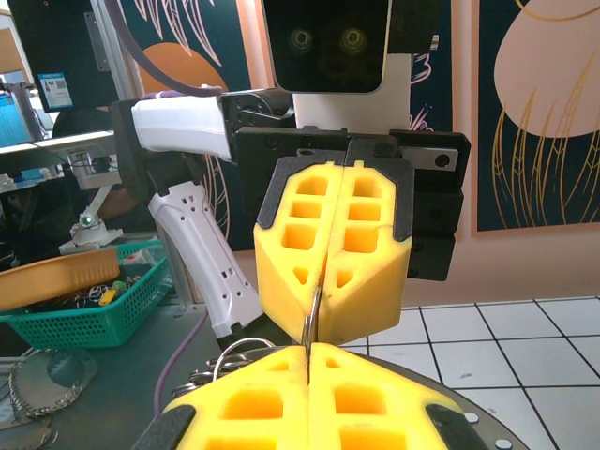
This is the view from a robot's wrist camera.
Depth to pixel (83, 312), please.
approx. 66.3 centimeters
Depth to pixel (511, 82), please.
approx. 61.9 centimeters
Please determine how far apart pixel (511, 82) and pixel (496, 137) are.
approx. 9.0 centimeters
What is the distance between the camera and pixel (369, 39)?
approx. 13.0 centimeters
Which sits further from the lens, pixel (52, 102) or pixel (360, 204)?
pixel (52, 102)
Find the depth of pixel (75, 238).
approx. 127.7 centimeters
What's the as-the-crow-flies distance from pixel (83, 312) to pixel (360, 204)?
approx. 69.4 centimeters
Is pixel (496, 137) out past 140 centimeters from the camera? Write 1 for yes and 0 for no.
0
